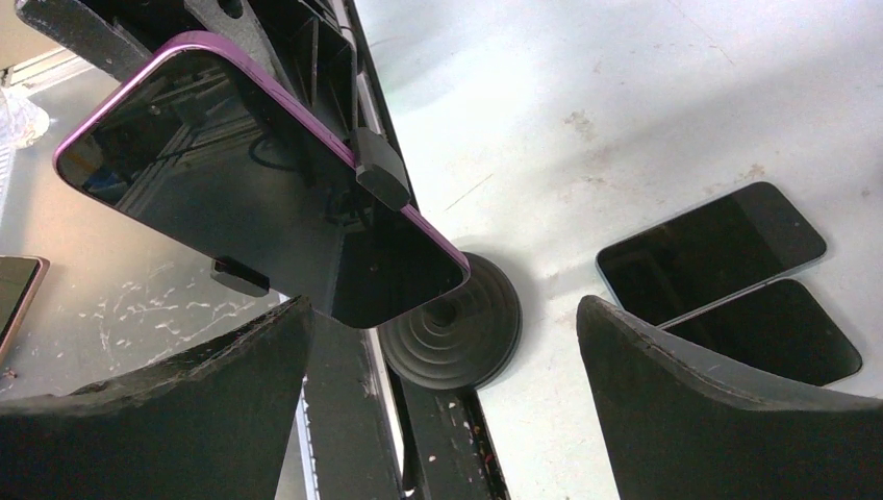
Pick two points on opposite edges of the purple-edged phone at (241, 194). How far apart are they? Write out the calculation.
True size ≈ 13.6 cm
Endpoints: (120, 86), (383, 322)
Apparent size = √((383 - 120)² + (322 - 86)²) = 353 px
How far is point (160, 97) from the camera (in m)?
0.119
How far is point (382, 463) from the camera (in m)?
0.322
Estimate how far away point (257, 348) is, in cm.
10.7
